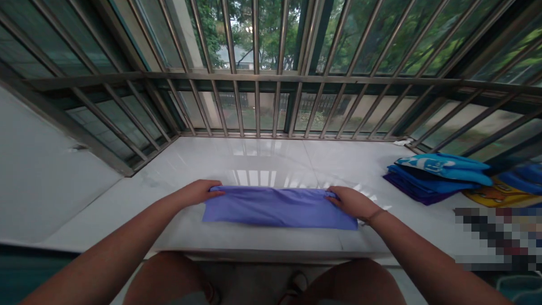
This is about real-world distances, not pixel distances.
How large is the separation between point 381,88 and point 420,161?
1.525 ft

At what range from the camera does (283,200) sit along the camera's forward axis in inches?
18.50

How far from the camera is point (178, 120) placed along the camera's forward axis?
0.866 m

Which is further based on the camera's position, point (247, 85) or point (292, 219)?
point (247, 85)

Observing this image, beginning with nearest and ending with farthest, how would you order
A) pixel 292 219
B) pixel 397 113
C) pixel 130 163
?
pixel 292 219
pixel 130 163
pixel 397 113

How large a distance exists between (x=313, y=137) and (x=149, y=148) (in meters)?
0.937

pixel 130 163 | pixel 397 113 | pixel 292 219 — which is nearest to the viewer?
pixel 292 219

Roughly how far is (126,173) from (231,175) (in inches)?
31.57

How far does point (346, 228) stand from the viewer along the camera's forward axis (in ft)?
1.406

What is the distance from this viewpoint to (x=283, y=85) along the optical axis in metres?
0.664

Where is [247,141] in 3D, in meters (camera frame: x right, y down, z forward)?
(-0.164, -0.101, 0.944)

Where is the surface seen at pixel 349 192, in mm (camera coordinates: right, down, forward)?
(219, 150, 404)

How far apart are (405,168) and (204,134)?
1.059 metres

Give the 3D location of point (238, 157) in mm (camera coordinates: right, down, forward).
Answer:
(-258, 50, 1077)

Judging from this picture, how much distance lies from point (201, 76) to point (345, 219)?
0.903 m

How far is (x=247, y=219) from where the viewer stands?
43.3 cm

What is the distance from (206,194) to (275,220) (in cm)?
23.4

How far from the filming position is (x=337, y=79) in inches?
24.04

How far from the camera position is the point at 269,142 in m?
0.945

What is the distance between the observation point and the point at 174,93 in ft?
2.127

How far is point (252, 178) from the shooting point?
4.469 feet

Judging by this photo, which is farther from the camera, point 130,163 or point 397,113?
point 397,113
